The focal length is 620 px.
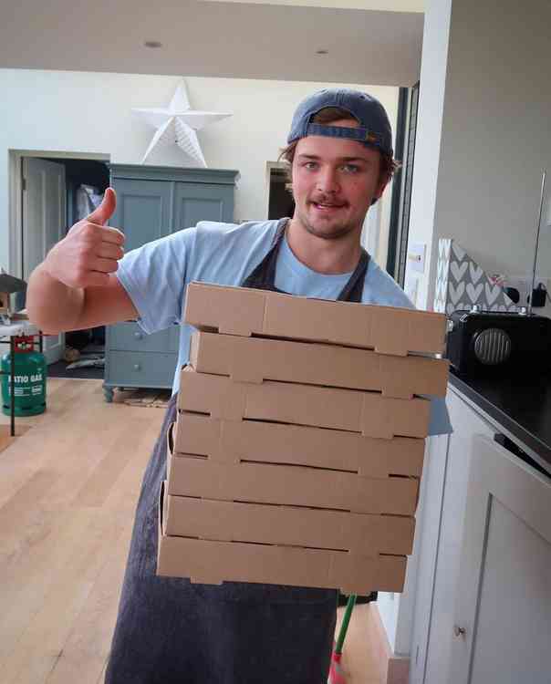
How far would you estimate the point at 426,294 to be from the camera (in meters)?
2.02

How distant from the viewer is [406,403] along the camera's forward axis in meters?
0.89

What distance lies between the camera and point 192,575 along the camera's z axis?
919 mm

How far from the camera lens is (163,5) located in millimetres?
2529

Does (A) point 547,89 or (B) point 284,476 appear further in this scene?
(A) point 547,89

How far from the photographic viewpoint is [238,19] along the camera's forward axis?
2.62 meters

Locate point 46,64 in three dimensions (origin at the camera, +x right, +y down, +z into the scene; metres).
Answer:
(-1.30, -1.58, 3.50)

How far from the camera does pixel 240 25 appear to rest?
269 centimetres

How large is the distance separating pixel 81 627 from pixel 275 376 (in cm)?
173

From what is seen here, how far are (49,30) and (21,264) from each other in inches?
119

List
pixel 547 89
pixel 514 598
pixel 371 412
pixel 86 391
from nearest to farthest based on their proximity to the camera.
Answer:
pixel 371 412 < pixel 514 598 < pixel 547 89 < pixel 86 391

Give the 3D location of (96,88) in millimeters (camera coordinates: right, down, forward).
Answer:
(-1499, -2118, 5152)

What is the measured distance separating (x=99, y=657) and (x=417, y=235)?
1756 millimetres

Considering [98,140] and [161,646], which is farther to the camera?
[98,140]

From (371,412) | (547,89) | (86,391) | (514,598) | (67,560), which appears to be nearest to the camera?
(371,412)

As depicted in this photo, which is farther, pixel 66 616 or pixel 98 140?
pixel 98 140

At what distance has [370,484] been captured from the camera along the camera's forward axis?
0.90 m

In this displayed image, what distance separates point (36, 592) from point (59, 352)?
4.19m

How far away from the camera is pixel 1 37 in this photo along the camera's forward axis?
9.94ft

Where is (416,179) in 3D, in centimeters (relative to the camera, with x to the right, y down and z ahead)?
(49, -57, 215)

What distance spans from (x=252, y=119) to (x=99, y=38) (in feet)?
7.62

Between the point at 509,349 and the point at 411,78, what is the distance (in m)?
2.28

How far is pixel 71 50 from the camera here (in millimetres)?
3213
